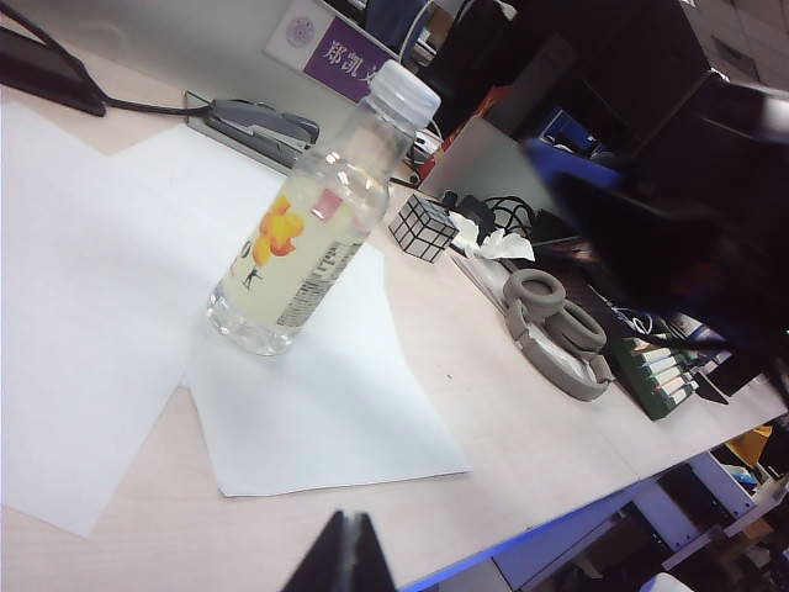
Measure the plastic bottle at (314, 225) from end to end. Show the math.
Physical size ~ 20.2 cm
Edges: (237, 342), (414, 76)
Size in the image = sqrt((414 - 237)**2 + (342 - 76)**2) = 320 px
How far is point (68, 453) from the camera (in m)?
0.249
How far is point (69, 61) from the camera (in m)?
0.514
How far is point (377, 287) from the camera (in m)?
0.587
